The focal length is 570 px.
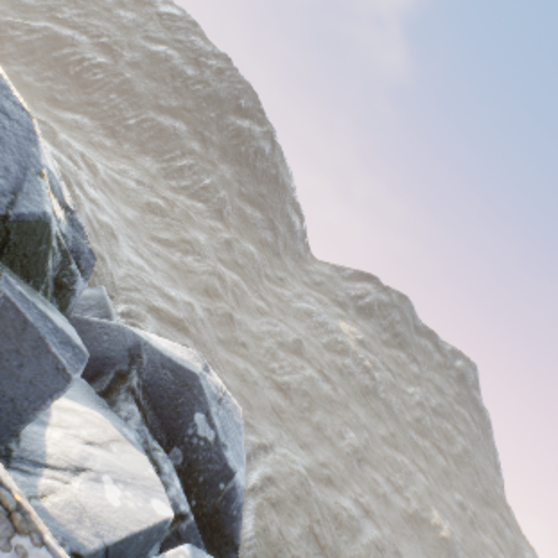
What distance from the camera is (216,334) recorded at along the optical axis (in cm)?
5177

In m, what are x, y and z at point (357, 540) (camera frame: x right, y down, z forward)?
(5.45, 18.99, 45.04)

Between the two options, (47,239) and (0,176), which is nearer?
(0,176)

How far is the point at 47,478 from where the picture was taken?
10.3 m

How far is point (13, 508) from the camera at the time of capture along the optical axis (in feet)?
24.2

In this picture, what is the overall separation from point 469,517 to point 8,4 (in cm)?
8875

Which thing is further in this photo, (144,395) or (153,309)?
(153,309)

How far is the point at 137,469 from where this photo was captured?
12973mm

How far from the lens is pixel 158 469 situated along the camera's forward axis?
1479 centimetres

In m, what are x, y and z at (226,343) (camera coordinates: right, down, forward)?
(-5.08, 5.71, 53.27)

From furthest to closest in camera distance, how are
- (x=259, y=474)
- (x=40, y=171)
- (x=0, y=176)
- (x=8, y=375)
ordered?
(x=259, y=474), (x=40, y=171), (x=0, y=176), (x=8, y=375)

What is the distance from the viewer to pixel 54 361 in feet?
33.5

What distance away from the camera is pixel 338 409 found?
213ft

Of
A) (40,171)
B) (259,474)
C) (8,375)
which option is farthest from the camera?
(259,474)

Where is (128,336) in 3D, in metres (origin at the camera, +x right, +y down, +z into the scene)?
(-4.64, 1.68, 17.24)

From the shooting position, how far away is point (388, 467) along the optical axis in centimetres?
6666

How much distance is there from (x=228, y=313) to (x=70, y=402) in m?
42.9

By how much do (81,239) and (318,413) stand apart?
4687 cm

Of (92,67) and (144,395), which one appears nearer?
(144,395)

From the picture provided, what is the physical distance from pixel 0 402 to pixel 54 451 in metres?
1.78

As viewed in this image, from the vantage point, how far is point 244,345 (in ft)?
186

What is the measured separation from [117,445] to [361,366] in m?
69.9

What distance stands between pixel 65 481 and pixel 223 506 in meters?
6.83
